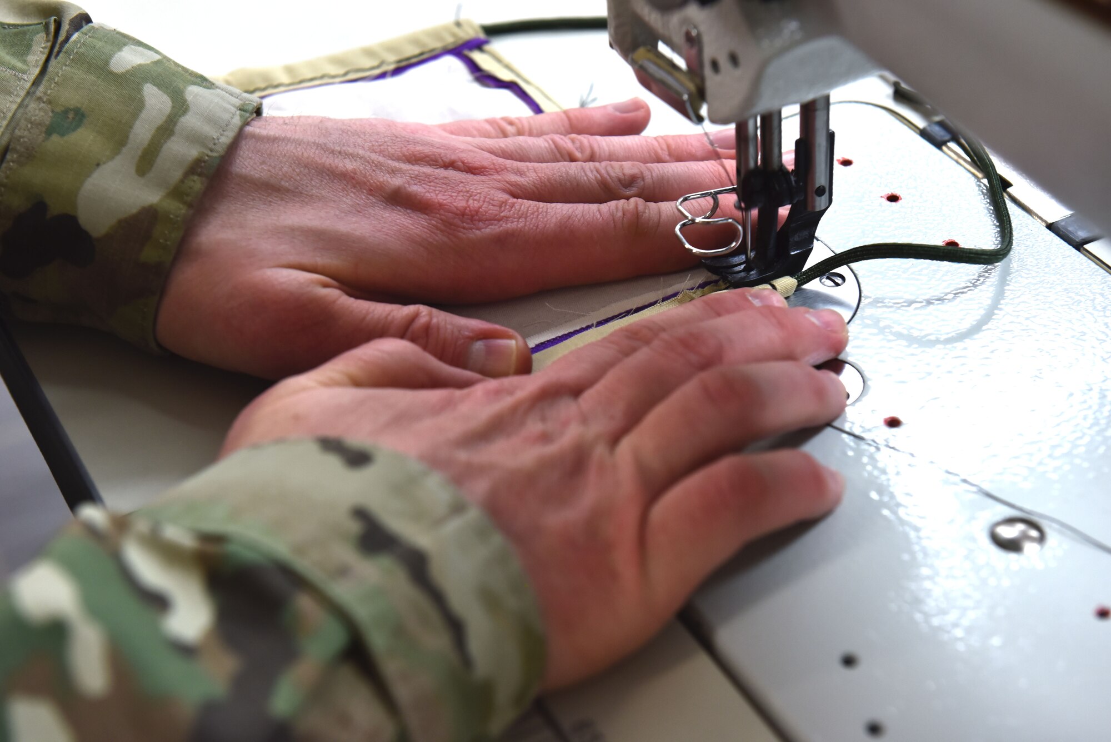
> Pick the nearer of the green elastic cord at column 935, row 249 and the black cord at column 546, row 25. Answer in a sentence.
Comparing how far the green elastic cord at column 935, row 249 and the black cord at column 546, row 25 are from the camera, the nearer is the green elastic cord.
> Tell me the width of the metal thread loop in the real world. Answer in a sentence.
The span of the metal thread loop from edge to edge is 2 cm.
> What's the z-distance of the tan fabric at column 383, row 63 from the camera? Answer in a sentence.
The camera depth at the tan fabric at column 383, row 63 is 52 cm.
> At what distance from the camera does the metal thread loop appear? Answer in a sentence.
In camera coordinates, the metal thread loop has a depth of 41 cm.
